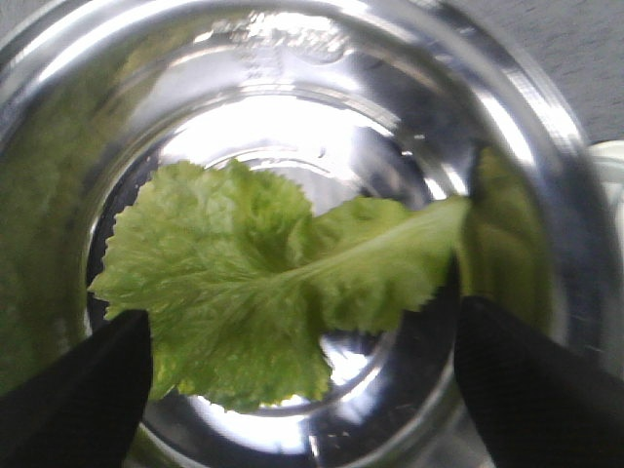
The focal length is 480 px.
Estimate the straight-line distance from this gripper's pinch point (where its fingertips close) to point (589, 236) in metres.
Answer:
0.104

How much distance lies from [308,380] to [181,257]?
0.280 ft

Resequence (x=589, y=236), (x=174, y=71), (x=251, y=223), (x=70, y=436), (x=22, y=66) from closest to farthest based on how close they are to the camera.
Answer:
1. (x=70, y=436)
2. (x=589, y=236)
3. (x=22, y=66)
4. (x=174, y=71)
5. (x=251, y=223)

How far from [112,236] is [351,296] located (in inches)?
5.00

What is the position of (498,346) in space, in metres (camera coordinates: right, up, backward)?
(0.040, -0.027, -0.098)

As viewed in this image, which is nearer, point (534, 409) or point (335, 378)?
point (534, 409)

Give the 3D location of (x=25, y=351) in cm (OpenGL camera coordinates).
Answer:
(-10.9, -5.5, -19.2)

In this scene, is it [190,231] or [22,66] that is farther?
[190,231]

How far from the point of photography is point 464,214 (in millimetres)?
215

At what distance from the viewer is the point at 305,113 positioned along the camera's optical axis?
0.800 ft

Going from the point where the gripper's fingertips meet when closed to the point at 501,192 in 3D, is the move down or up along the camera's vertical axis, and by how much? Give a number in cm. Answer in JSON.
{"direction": "up", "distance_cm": 3.8}

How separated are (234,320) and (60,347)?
8.3cm

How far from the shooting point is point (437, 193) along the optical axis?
0.741 feet

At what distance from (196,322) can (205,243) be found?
0.039 metres

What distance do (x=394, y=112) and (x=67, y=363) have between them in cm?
17.2

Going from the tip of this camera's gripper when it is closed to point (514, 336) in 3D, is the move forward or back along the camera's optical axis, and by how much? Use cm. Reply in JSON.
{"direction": "back", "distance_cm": 2.6}

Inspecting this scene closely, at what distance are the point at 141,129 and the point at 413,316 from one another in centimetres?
15.7

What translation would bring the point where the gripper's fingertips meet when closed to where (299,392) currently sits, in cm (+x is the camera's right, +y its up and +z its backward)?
(-0.1, -4.9, -9.2)

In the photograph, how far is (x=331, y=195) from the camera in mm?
248

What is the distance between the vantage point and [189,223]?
0.805ft

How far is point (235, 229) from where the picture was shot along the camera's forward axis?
23.5cm

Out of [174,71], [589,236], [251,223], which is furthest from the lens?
[251,223]

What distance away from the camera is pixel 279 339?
0.220 m

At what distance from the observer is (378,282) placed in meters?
0.214

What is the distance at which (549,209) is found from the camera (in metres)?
0.165

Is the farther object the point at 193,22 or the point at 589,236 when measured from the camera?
the point at 193,22

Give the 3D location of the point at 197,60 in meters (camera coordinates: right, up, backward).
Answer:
(-0.046, 0.067, -0.211)
